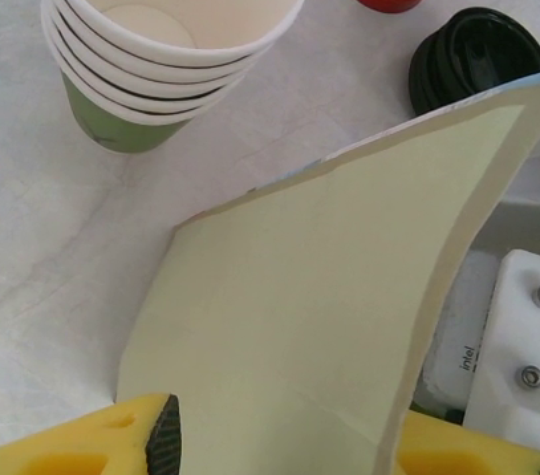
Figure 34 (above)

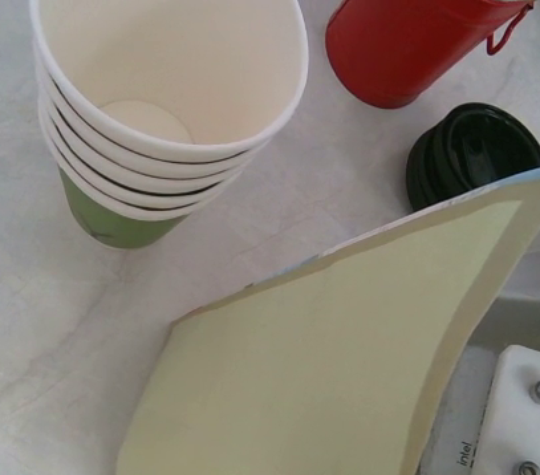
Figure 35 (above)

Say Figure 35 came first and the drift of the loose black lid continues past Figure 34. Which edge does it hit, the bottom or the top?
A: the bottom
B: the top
B: the top
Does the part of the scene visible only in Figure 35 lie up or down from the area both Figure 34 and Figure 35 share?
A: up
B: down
A: up
